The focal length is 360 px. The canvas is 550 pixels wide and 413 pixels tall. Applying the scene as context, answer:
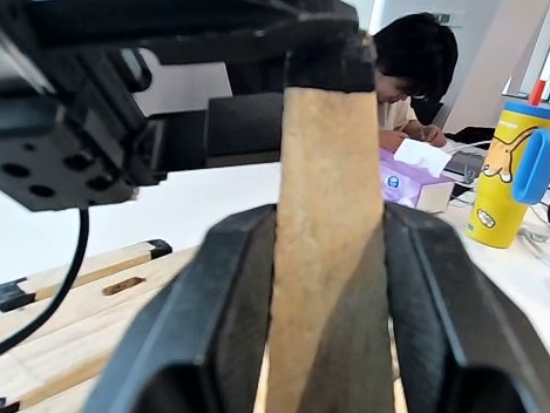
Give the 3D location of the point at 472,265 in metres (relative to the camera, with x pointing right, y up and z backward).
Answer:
(0.037, -0.011, -0.062)

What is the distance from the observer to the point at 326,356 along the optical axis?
0.08 metres

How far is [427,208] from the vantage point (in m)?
0.57

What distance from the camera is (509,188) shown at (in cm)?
45.7

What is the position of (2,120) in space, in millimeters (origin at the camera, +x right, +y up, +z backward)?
(-69, 22, -100)

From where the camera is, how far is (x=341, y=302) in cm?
8.3

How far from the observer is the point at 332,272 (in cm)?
8.4

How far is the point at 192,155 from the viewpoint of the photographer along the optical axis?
0.14m

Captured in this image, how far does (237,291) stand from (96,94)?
0.293ft

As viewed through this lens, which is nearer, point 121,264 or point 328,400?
point 328,400

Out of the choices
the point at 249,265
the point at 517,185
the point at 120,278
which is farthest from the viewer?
the point at 517,185

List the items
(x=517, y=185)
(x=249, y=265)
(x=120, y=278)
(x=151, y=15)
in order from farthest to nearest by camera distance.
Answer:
(x=517, y=185), (x=120, y=278), (x=151, y=15), (x=249, y=265)

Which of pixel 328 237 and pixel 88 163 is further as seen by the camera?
pixel 88 163

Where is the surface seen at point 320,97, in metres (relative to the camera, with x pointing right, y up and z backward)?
(0.013, 0.030, -0.097)

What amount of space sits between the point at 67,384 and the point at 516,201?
0.51m

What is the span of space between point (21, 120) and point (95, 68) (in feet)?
0.09

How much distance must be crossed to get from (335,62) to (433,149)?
54.5 centimetres

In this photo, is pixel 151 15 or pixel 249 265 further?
pixel 151 15

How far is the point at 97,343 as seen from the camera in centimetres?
23.7

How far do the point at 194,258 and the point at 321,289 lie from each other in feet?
0.10

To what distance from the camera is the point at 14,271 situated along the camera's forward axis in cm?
32.6

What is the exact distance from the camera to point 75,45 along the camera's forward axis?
99mm

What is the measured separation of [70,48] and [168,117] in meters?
0.05
